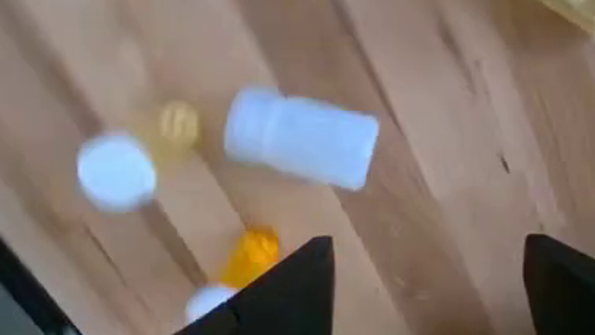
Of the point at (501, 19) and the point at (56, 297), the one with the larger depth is the point at (56, 297).
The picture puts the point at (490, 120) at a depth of 22.4 centimeters.
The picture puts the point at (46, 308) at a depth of 32.6 centimeters.
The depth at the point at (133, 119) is 26.4 centimeters.
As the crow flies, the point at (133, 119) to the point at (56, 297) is 13.0 centimeters.
